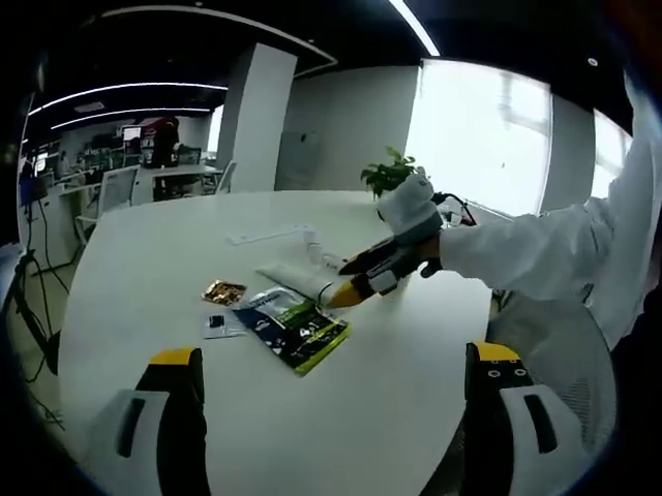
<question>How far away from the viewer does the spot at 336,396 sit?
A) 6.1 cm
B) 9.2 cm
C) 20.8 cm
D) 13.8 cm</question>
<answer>C)</answer>
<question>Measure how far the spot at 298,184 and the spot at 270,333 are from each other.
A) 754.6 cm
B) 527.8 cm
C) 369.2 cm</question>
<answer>C)</answer>
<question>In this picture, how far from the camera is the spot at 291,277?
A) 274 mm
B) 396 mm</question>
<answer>B)</answer>
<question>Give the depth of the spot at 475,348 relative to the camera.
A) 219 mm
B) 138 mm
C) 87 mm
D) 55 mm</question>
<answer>C)</answer>
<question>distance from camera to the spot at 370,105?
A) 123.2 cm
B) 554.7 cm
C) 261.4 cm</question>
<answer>C)</answer>
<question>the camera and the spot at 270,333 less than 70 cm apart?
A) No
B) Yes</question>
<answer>B)</answer>
